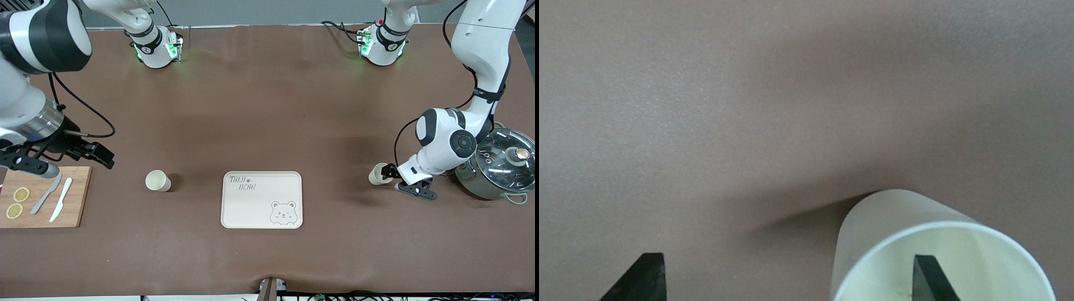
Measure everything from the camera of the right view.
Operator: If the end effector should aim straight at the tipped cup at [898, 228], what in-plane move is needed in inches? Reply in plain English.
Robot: Shift it 1.5 inches right and 1.1 inches up.
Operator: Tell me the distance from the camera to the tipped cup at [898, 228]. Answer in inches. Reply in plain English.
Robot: 5.6 inches.
